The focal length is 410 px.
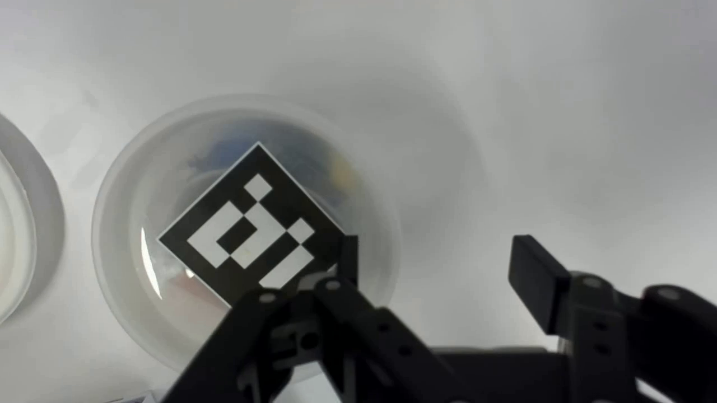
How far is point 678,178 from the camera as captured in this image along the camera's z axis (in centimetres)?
24.7

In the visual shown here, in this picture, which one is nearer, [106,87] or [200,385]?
[200,385]

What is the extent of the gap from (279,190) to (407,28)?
118 mm

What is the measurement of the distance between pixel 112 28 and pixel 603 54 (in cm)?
26.2

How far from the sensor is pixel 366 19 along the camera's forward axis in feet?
0.711

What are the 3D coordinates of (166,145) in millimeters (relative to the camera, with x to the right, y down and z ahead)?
(-107, -33, 227)

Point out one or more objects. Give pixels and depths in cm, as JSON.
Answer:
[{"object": "lid", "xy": [255, 220], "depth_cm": 16.6}]

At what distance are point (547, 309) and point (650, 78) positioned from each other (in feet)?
0.571

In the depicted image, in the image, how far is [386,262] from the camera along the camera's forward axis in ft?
0.825

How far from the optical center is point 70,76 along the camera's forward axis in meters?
0.219

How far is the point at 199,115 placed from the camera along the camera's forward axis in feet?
0.741

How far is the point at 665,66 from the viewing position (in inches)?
8.98

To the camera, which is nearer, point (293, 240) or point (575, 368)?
point (575, 368)

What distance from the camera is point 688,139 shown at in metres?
0.240

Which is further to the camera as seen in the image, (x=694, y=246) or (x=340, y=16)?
(x=694, y=246)

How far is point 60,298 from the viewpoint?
0.828 feet

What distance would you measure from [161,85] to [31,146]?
3.20 inches

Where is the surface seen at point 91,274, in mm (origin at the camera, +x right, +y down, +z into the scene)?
(-163, 43, 249)
